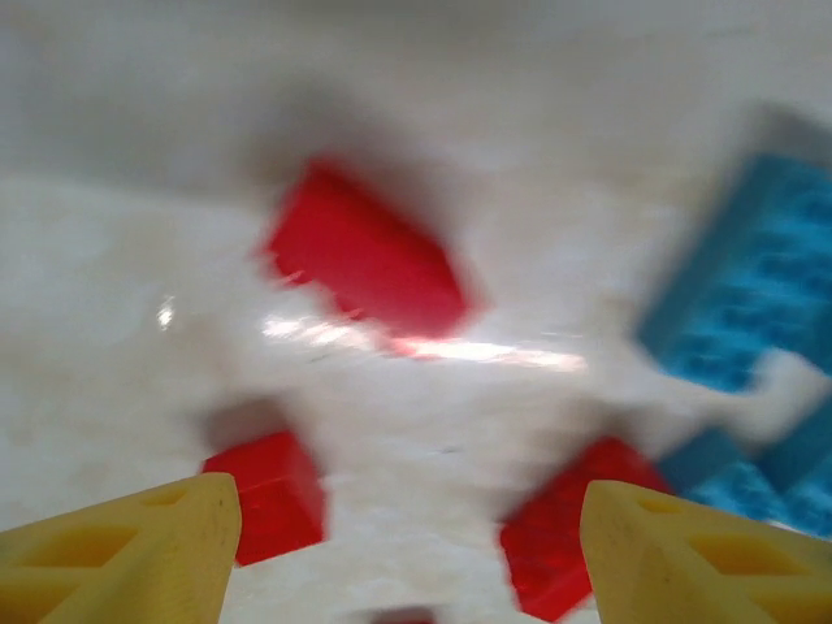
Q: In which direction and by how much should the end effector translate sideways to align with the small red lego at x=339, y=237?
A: left by 0.015 metres
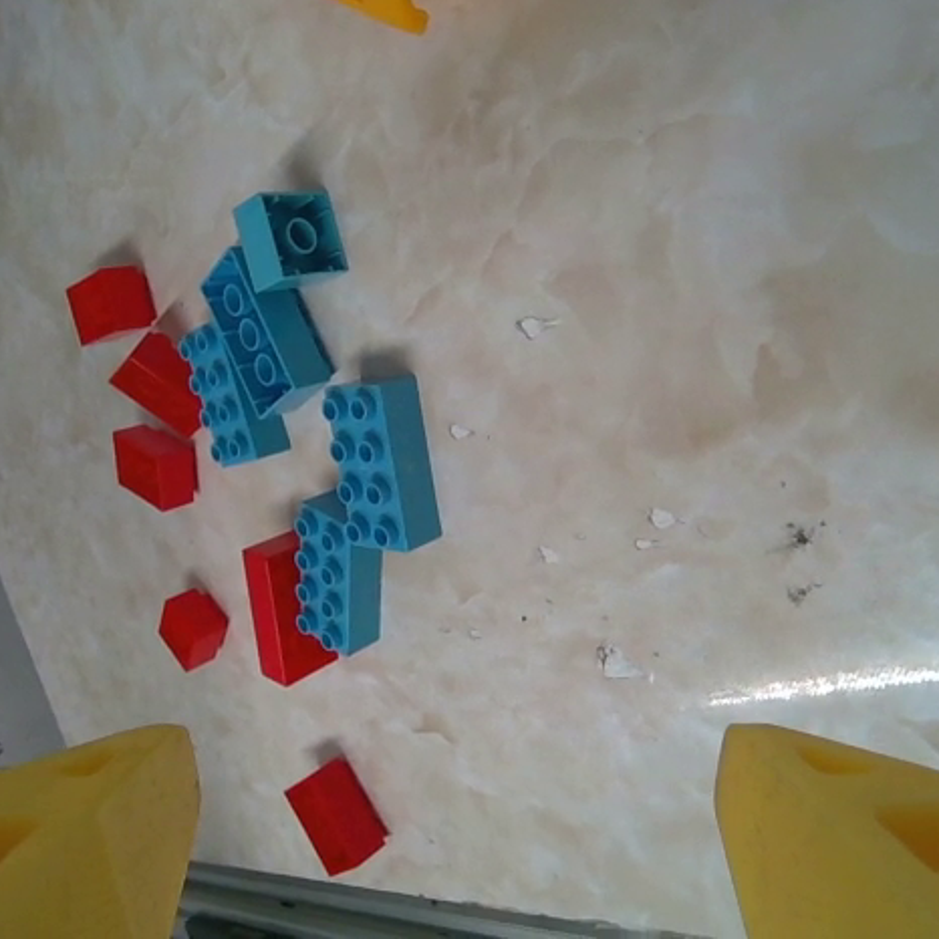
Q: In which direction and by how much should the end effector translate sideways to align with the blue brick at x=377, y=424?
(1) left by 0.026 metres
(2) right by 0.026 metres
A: 1
